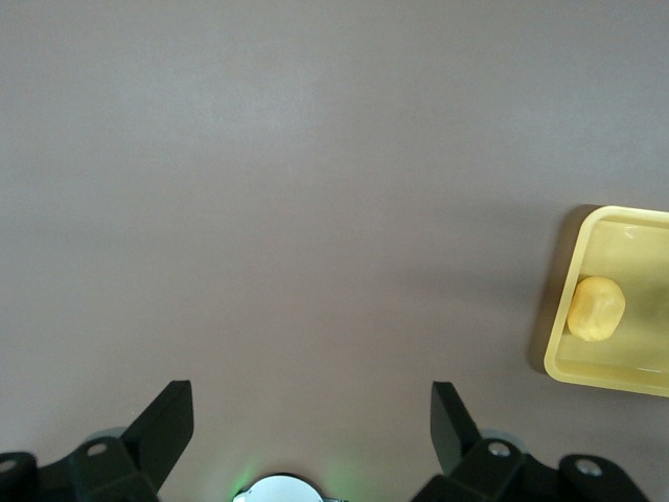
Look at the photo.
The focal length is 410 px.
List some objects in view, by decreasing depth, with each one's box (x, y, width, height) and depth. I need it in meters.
1. yellow plastic tray: [544, 206, 125, 190], 0.538 m
2. yellow potato: [567, 277, 59, 65], 0.516 m

